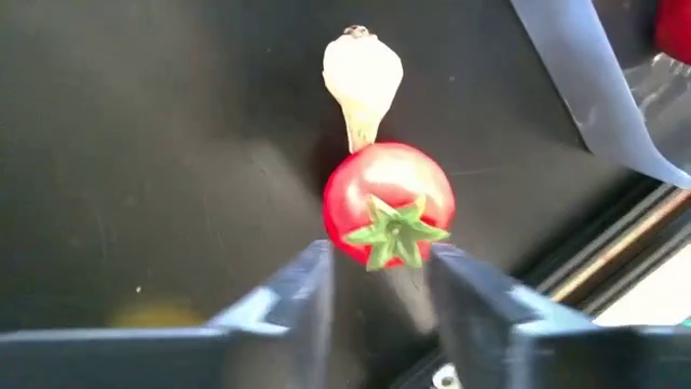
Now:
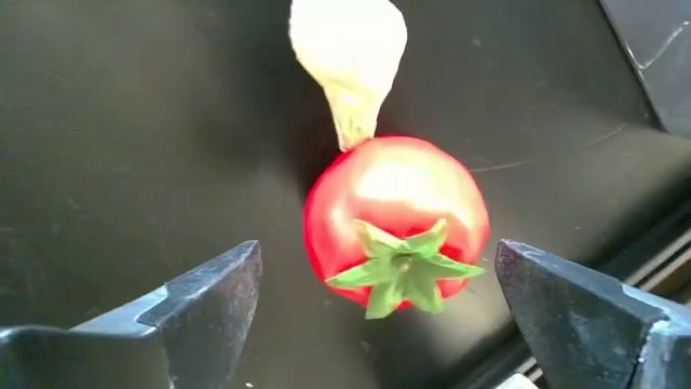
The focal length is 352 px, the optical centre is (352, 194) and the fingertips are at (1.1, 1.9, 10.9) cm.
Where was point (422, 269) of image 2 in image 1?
[407, 234]
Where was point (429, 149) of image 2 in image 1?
[415, 152]
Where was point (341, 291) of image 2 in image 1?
[351, 248]
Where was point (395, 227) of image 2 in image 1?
[391, 201]
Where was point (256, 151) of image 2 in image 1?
[281, 153]
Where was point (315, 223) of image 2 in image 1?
[334, 199]
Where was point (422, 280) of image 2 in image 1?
[407, 242]
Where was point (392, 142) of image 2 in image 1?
[388, 146]
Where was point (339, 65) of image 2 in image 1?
[354, 91]
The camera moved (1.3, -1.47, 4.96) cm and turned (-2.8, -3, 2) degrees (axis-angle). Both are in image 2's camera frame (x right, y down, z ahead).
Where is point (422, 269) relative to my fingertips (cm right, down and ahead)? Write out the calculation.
In image 1: (407, 234)
Lens distortion: small
Corrected for the turn = (407, 234) rotated by (2.8, 3, -2) degrees = (427, 215)
Shift in y = 215 − 269 = -54 px
Pixels from centre = 215 − 194 = 21 px
Depth = (focal length × move down − pixels from centre × move ahead) / shift = (352 × (-1.47) − 21 × 4.96) / (-54) = (-517.44 − 104.16) / (-54) = -621.6 / (-54) = 11.5 cm
Right of the camera = (x − centre x) × depth / focal length = (422 − 352) × 11.5 / 352 = 2.3 cm
Down from the camera = (y − centre y) × depth / focal length = (269 − 194) × 11.5 / 352 = 2.5 cm
From the fingertips = (right, down, depth) − fingertips = (2.3, 2.5, 11.5) − (1.1, 1.9, 10.9) = (1.2, 0.6, 0.6) cm
Between the fingers? yes
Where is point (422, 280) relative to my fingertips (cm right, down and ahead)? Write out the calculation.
In image 1: (407, 242)
Lens distortion: small
Corrected for the turn = (407, 242) rotated by (2.8, 3, -2) degrees = (427, 223)
Shift in y = 223 − 280 = -57 px
Pixels from centre = 223 − 194 = 29 px
Depth = (focal length × move down − pixels from centre × move ahead) / shift = (352 × (-1.47) − 29 × 4.96) / (-57) = (-517.44 − 143.84) / (-57) = -661.28 / (-57) = 11.6 cm
Right of the camera = (x − centre x) × depth / focal length = (422 − 352) × 11.6 / 352 = 2.3 cm
Down from the camera = (y − centre y) × depth / focal length = (280 − 194) × 11.6 / 352 = 2.8 cm
From the fingertips = (right, down, depth) − fingertips = (2.3, 2.8, 11.6) − (1.1, 1.9, 10.9) = (1.2, 0.9, 0.7) cm
Between the fingers? maybe
